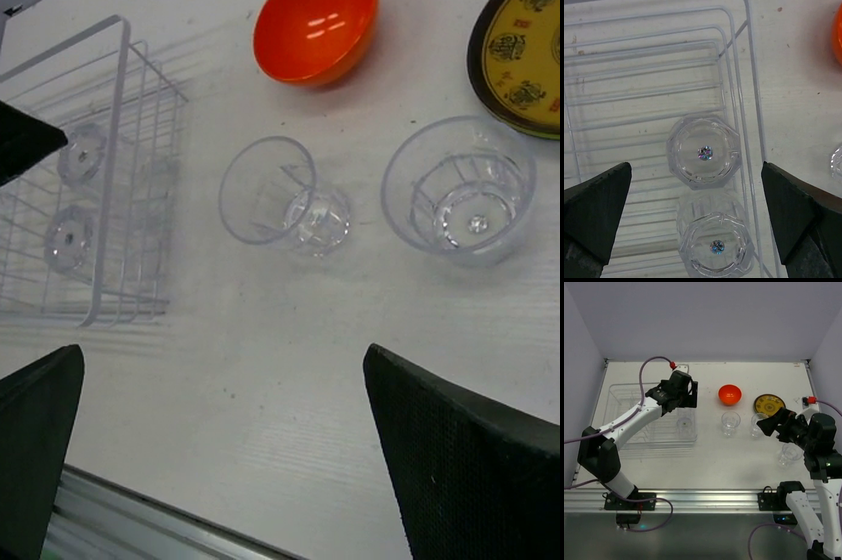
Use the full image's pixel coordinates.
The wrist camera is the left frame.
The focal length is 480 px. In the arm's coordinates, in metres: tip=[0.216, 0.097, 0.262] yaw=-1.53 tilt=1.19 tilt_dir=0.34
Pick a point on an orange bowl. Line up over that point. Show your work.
Orange bowl: at (315, 28)
Going straight down, the gripper lands at: (431, 358)
Offset right in the image: about -0.066 m
Offset up in the image: about 0.294 m
Image right, in the arm's axes = (cos(yaw), sin(yaw)) = (cos(-1.53), sin(-1.53)) = (0.041, -0.999)
Image up, in the arm's axes = (-sin(yaw), cos(yaw)) = (0.999, 0.041)
Move = offset right * image right + offset up * image up = -0.066 * (0.041, -0.999) + 0.294 * (0.999, 0.041) = (0.291, 0.078) m
New position = tip + move = (0.216, 0.097) + (0.291, 0.078) = (0.507, 0.175) m
Distance to move = sqrt(0.291^2 + 0.078^2) = 0.301 m
Lined up to begin with (within 0.02 m)? 0.301 >= 0.02, so no
